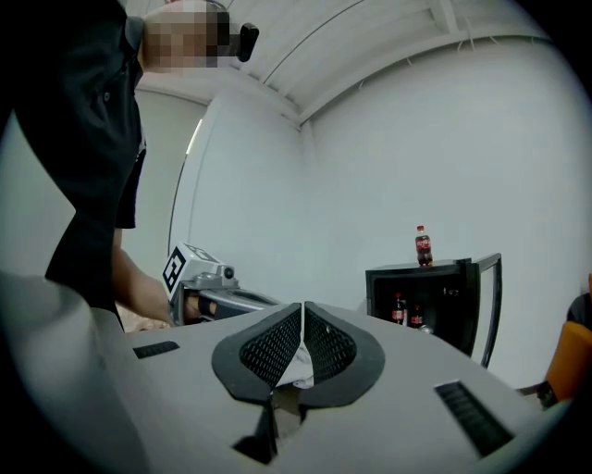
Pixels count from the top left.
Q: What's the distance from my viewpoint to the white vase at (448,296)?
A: white vase not found
Q: From this vantage point, how far off is pixel (398,307)?
A: roughly 53.2 cm
Q: Figure out whether the bottle at (423,246) or pixel (236,201) is nearer the camera.
A: the bottle at (423,246)
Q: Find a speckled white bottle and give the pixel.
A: speckled white bottle not found
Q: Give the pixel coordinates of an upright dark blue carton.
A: not in view
